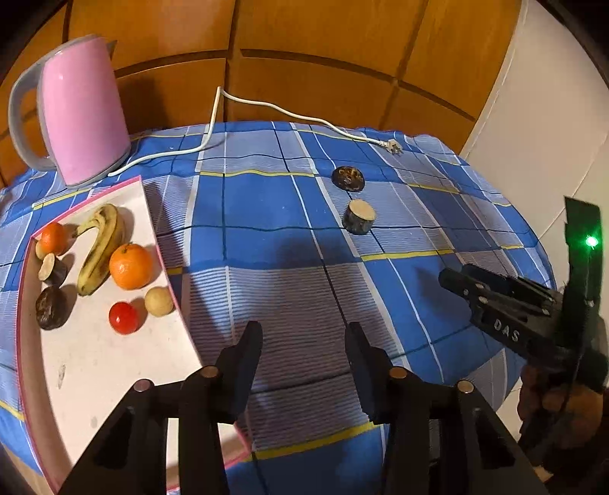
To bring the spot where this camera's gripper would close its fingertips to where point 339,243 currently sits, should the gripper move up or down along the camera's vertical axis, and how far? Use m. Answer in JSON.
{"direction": "up", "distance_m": 0.058}

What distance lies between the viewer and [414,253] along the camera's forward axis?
26.8 cm

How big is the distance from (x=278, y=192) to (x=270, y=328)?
0.580 feet

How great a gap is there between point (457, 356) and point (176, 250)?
29.5cm

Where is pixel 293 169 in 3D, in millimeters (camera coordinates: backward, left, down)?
(-325, 13, -141)

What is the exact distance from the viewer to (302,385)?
5.96 inches

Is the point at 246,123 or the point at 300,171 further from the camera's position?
the point at 246,123

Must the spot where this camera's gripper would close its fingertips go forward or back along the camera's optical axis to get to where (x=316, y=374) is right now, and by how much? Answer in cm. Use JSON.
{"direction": "forward", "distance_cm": 2.8}

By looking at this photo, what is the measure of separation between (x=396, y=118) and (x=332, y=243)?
19.36 inches

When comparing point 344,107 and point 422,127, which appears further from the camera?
point 422,127

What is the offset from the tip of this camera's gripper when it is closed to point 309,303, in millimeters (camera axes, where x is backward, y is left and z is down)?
(-66, -6, -2)

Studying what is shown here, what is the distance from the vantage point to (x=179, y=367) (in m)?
0.139

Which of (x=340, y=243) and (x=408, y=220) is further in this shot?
(x=408, y=220)

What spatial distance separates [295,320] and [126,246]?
0.153 m

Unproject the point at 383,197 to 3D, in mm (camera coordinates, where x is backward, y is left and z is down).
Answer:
(-330, -122, -103)

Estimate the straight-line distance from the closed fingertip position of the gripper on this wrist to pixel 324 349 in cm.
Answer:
5.4

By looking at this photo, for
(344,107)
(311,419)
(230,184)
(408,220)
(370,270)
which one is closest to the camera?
(311,419)

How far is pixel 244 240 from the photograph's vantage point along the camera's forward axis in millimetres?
221

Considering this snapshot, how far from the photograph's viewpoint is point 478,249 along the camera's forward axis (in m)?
0.313

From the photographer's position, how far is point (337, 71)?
374 millimetres

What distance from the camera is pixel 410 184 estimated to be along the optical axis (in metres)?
0.381

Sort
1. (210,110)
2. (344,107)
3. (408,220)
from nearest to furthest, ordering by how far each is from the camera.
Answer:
(408,220) < (210,110) < (344,107)

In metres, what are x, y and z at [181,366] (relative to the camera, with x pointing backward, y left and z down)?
(-0.140, 0.087, 0.072)

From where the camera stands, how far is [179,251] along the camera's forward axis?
0.197m

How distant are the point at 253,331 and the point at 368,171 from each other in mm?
350

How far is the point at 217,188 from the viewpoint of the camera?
0.866 ft

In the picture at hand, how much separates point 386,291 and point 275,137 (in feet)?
1.073
